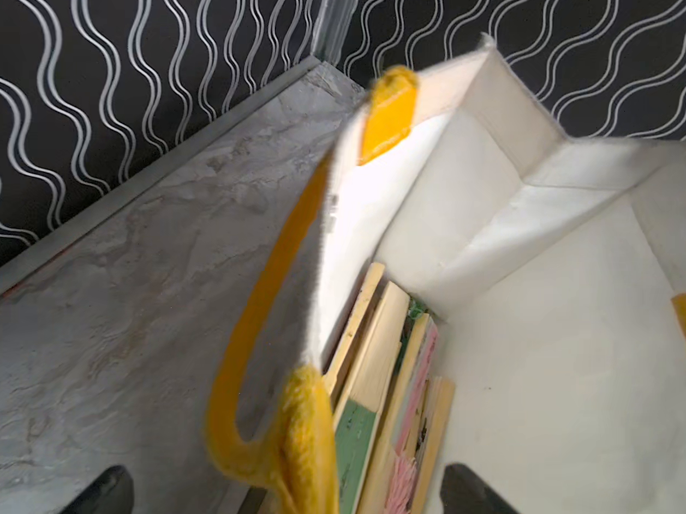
How far is pixel x=155, y=441 from me, looking through this camera? Answer in mm. Answer in JSON. Answer: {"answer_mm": 248}
Going by depth from the camera, is pixel x=35, y=125 the nearer one relative to pixel x=165, y=29? Answer in JSON. Answer: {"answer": true}
Tell me the distance between pixel x=165, y=29 and pixel x=668, y=505. Answer in mm. Answer in JSON. Answer: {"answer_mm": 438}
Compare the depth of pixel x=555, y=98 and pixel x=186, y=475. Which is farther? Answer in JSON. Answer: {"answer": "pixel x=555, y=98"}
Identify the one closer to the camera: pixel x=668, y=505 or pixel x=605, y=419. Answer in JSON. Answer: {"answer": "pixel x=668, y=505"}
